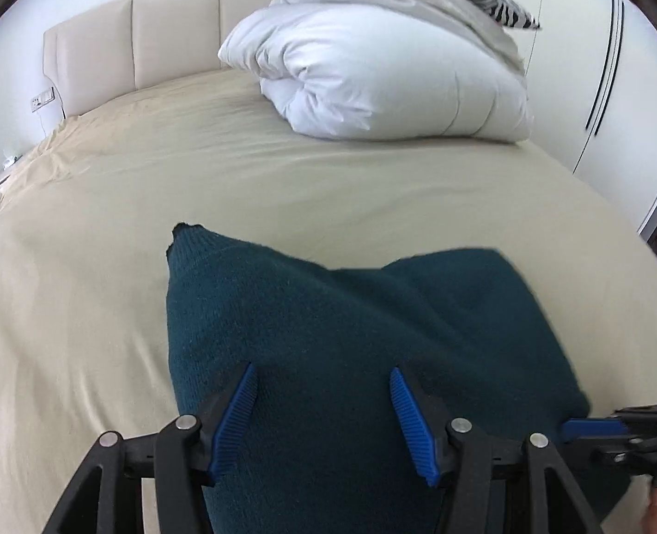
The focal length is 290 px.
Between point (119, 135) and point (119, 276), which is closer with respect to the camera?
point (119, 276)

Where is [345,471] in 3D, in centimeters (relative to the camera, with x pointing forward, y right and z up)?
(10.1, 0.8, -9.1)

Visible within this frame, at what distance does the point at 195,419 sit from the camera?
0.072 meters

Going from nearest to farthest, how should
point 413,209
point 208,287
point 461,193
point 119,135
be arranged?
point 208,287 → point 413,209 → point 461,193 → point 119,135

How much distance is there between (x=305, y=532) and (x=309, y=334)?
9.9 centimetres

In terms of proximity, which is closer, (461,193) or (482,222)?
(482,222)

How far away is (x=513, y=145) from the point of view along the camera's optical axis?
57.1cm

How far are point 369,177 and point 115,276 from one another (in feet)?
0.914

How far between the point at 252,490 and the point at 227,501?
0.048 ft

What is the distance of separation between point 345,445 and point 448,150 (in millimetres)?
454

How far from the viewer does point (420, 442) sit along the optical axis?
74 millimetres

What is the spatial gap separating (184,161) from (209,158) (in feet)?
0.123

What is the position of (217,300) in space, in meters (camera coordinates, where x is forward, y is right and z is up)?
(0.140, -0.058, -0.017)

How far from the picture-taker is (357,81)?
304 mm

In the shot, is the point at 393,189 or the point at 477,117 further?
the point at 477,117

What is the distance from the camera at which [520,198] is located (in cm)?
35.0

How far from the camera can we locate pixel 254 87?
746 mm

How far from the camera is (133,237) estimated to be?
0.714 feet

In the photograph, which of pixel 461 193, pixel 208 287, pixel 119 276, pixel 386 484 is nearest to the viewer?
pixel 386 484

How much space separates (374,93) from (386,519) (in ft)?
1.353

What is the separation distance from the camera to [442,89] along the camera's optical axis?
1.116 feet

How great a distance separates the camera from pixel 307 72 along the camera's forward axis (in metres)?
0.321

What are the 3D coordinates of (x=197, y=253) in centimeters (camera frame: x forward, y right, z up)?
(16.7, -8.3, 1.0)
